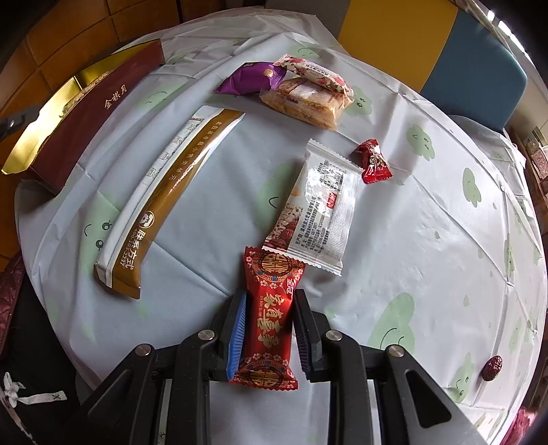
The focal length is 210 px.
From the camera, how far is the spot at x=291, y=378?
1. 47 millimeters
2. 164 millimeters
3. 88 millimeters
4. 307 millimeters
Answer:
3
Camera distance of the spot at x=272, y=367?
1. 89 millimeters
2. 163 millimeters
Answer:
1
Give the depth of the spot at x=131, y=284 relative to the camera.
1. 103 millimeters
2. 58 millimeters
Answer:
1
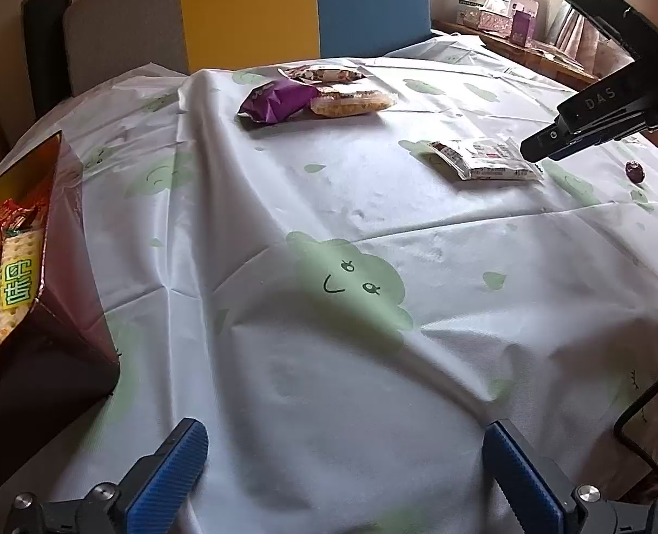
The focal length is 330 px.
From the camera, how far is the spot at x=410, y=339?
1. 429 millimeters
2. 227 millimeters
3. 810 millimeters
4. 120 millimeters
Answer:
4
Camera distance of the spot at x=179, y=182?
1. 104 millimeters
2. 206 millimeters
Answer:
2
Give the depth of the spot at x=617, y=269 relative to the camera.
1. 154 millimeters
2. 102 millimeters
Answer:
1
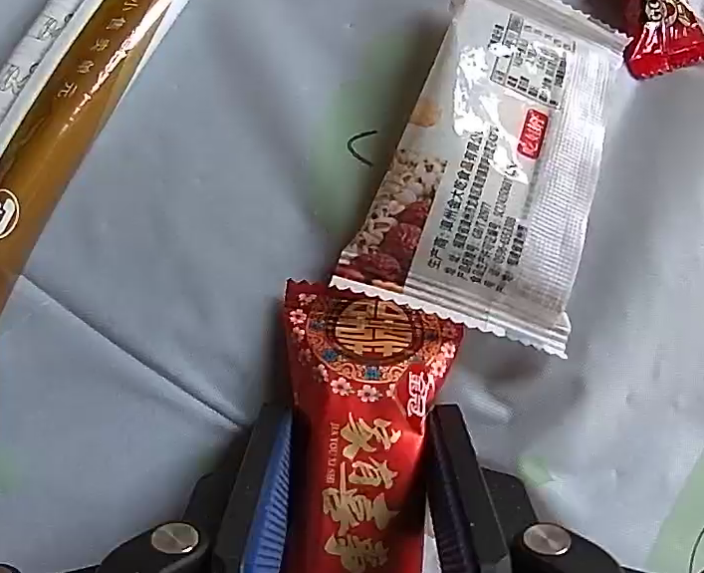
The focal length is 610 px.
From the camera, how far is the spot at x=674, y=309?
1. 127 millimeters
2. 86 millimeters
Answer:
1
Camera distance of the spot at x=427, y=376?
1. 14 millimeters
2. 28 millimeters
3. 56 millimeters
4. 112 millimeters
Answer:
4
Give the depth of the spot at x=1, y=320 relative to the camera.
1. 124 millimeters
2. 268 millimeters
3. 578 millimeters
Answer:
1
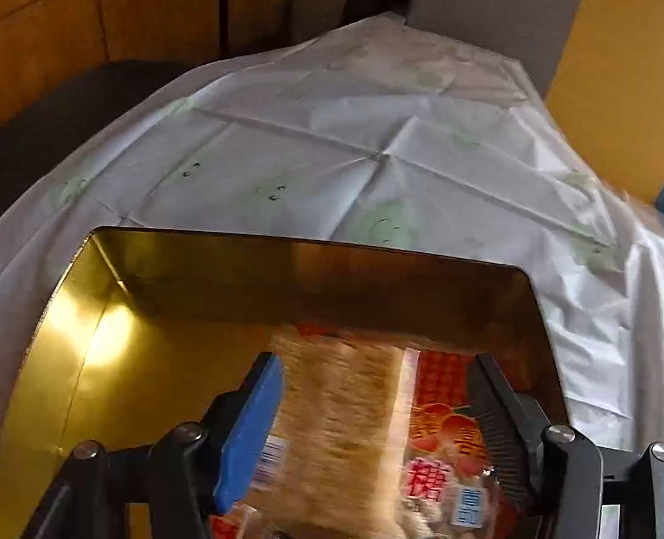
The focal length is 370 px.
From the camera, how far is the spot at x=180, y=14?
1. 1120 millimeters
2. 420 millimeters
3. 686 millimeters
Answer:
3
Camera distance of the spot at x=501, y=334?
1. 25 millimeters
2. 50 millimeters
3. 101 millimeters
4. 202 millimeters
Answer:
4
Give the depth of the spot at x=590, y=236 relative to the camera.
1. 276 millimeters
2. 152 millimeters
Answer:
1
